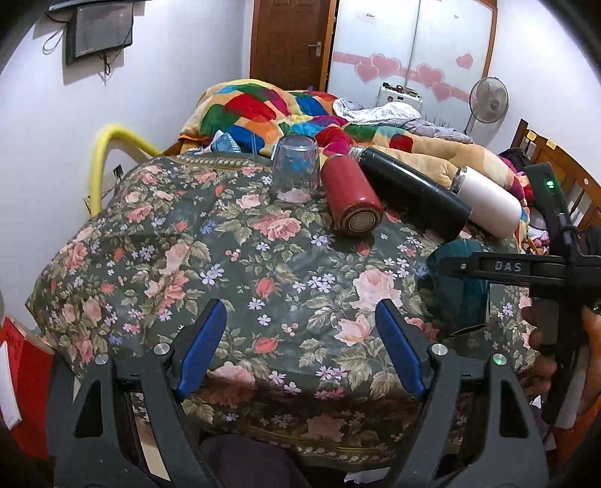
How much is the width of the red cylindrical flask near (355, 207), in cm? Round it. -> Approximately 6cm
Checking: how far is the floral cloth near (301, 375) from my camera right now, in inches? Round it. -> Approximately 7in
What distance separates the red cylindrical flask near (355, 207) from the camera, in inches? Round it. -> Approximately 10in
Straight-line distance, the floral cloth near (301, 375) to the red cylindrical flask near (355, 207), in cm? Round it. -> Approximately 18cm
